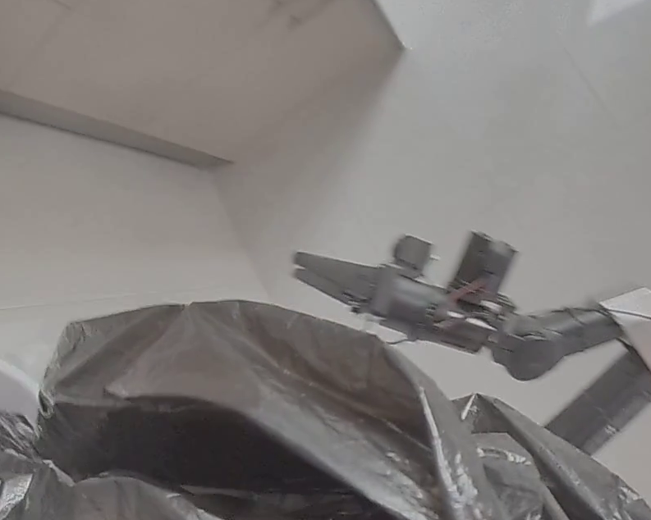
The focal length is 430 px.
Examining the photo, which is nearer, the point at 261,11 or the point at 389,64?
the point at 261,11

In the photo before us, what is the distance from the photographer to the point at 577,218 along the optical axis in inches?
39.95

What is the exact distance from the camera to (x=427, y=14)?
1202 mm

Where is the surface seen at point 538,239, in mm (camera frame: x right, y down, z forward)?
(573, -57, 1066)

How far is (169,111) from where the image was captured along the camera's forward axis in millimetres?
1123

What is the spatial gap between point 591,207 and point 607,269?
184 mm

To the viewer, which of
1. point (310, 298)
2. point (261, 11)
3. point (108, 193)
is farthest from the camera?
point (310, 298)

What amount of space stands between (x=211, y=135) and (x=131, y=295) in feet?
1.79

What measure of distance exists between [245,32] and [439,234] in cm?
71.8

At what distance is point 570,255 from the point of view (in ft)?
3.37

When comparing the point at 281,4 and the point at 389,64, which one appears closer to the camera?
the point at 281,4

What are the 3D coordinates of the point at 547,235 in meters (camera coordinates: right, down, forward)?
(0.598, -0.069, 1.053)

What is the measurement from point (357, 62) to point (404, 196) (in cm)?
43.6

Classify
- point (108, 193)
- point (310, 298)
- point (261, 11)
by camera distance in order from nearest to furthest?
point (261, 11)
point (108, 193)
point (310, 298)

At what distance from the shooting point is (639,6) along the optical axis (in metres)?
0.91

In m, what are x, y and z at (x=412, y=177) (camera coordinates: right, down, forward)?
(0.244, -0.242, 1.222)

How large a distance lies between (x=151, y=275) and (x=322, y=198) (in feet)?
1.77

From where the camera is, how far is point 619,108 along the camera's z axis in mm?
951

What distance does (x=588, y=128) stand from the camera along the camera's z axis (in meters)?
0.99

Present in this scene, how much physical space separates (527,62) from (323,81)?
61.4cm

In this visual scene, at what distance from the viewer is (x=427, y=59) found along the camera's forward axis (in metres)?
1.20

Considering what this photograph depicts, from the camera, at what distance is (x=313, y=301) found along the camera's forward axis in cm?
130.9
